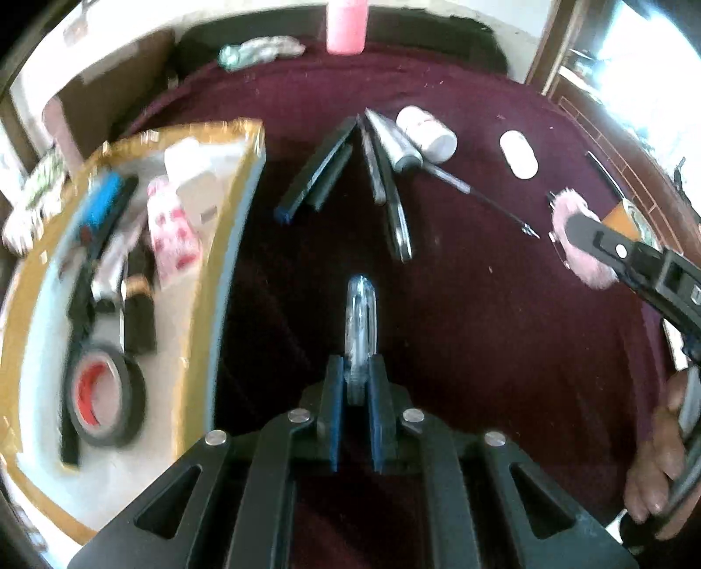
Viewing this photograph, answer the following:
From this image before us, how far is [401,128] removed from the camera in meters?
0.211

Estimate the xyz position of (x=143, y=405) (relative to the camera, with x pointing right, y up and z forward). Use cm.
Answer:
(-11.0, -5.8, 10.1)

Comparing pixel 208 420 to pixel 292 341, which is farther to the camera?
pixel 292 341

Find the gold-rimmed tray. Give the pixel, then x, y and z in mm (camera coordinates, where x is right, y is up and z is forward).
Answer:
(219, 271), at (-67, 12, 124)

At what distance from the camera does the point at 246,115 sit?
240 mm

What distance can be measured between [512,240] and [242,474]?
0.721 ft

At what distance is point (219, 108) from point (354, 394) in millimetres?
356

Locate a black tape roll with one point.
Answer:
[105, 393]

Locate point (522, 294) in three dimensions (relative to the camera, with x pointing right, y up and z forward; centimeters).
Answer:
(11.8, 0.1, 16.0)

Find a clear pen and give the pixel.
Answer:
[360, 319]

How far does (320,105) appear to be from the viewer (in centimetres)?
25.3

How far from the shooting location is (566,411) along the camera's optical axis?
0.124 metres

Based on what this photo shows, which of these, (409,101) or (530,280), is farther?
(409,101)

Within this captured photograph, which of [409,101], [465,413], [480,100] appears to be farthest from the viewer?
[480,100]

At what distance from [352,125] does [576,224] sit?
20.2 cm

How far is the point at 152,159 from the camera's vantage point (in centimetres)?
17.1

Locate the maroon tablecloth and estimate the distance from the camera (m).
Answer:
(481,349), 0.140 m

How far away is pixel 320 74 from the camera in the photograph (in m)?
0.308

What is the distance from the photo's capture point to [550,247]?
0.184 metres

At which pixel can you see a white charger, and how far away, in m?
(193, 184), 0.127 m

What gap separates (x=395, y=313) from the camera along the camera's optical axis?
5.77 inches

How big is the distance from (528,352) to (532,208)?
0.478 feet

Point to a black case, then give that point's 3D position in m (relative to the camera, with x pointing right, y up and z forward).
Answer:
(315, 170), at (-0.026, 0.089, 0.177)
